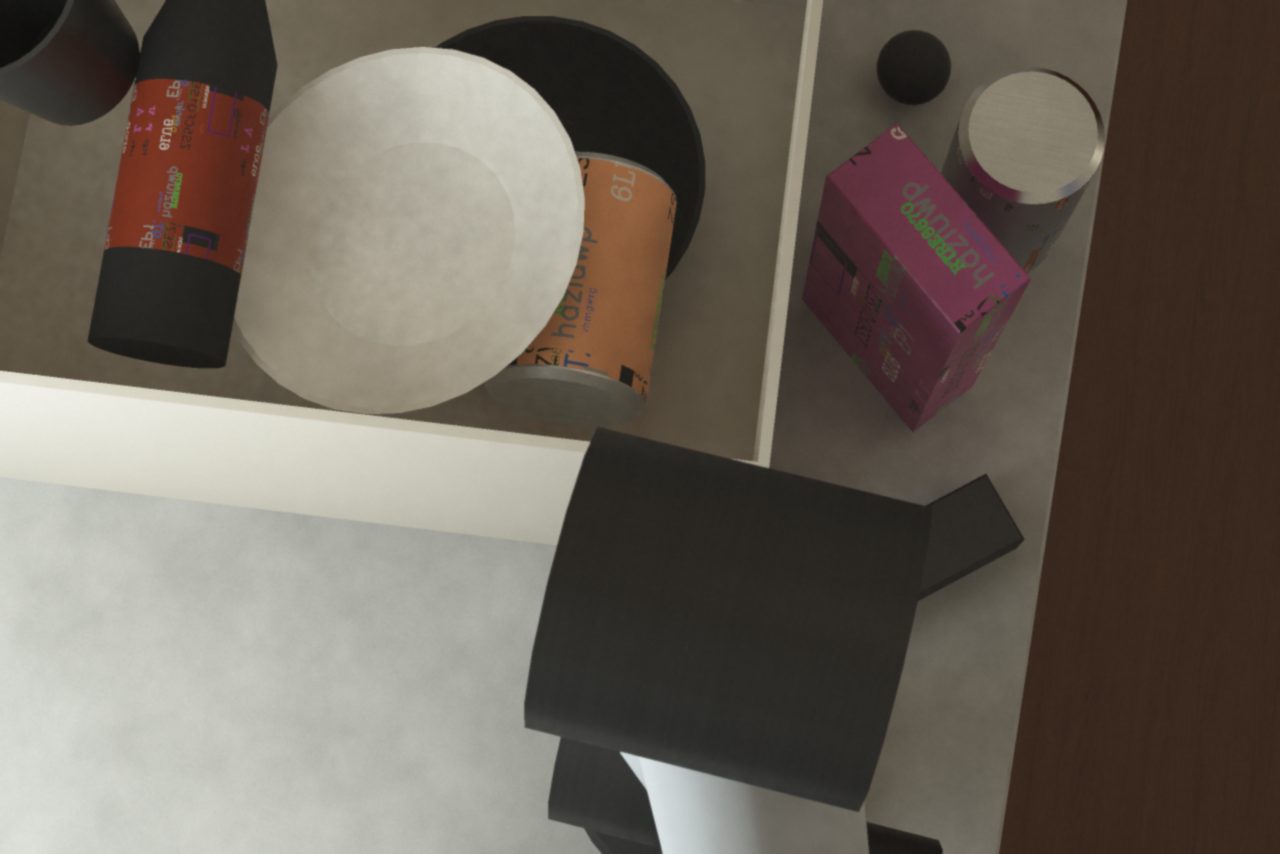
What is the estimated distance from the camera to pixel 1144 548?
72.88 inches

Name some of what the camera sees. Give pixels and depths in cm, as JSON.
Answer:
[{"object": "box", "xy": [908, 277], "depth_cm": 87.8}, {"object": "ball", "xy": [913, 67], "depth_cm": 104.9}]

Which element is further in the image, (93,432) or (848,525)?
(93,432)

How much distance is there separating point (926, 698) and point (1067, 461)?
897 millimetres

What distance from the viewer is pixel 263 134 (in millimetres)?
935

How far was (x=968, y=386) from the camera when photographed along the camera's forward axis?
3.399 feet

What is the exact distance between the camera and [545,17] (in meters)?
1.04

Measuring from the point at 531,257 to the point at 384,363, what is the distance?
0.08 m

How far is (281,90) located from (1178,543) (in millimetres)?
1046

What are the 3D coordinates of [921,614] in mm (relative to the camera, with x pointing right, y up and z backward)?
(137, -91, -1022)

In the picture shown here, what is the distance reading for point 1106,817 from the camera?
1798 millimetres

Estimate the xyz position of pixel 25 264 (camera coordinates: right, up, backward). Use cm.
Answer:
(-31.2, 8.2, -106.8)

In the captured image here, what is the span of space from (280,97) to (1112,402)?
1012 millimetres

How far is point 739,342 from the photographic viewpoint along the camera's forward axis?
105.2 cm

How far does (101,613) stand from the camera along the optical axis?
40.53 inches

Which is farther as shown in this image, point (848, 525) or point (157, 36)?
point (157, 36)

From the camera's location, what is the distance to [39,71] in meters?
0.86

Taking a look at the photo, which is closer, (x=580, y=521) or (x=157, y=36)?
(x=580, y=521)
